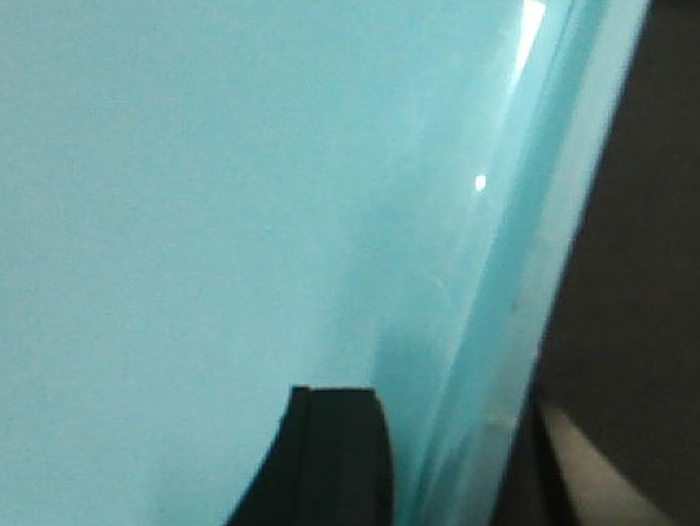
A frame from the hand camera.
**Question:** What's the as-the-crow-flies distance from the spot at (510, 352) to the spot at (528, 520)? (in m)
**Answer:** 0.022m

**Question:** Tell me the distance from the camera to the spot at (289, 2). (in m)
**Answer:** 0.172m

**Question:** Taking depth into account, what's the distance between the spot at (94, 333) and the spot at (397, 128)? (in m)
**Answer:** 0.074m

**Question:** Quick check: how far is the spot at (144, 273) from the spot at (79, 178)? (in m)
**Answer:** 0.025m

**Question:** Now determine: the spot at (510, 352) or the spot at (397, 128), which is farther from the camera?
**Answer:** the spot at (397, 128)

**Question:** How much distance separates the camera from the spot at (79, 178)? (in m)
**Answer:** 0.172m

